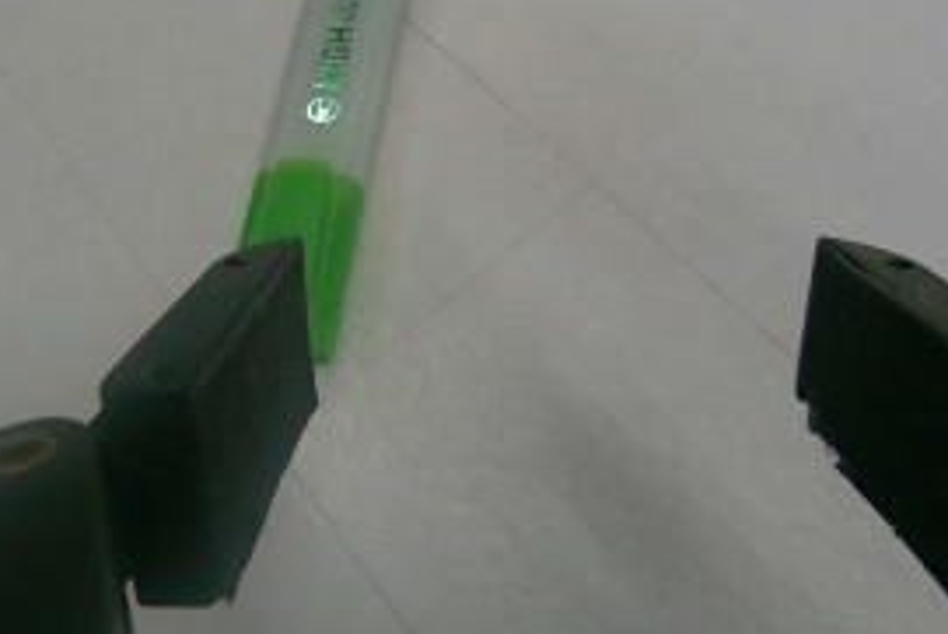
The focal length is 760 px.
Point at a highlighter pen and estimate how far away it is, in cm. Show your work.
Position in the image: (306, 201)
Opposite edges: (271, 127), (373, 148)
Apparent span = √((373 - 271)² + (148 - 127)²) = 104 px
True span ≈ 2.4 cm
Distance = focal length · true span / apparent span = 760 · 2.4 / 104 = 17.5 cm
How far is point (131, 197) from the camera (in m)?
0.18
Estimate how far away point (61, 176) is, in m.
0.19
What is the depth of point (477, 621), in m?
0.14
